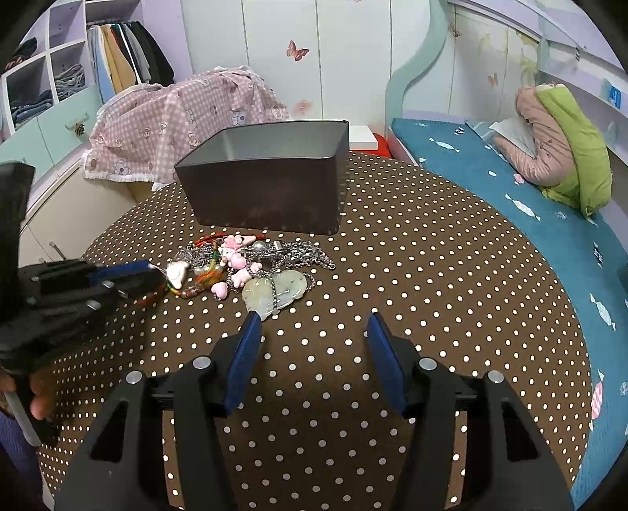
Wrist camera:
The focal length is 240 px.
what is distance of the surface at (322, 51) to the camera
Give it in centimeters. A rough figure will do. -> 97 cm
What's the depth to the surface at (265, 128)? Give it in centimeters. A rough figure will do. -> 23 cm
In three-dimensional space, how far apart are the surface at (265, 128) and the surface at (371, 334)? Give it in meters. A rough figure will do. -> 0.22 m
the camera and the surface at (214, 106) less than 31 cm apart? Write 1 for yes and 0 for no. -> 0
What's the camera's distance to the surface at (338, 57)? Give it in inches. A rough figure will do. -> 39 in
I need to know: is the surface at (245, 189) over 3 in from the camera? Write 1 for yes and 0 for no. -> 1
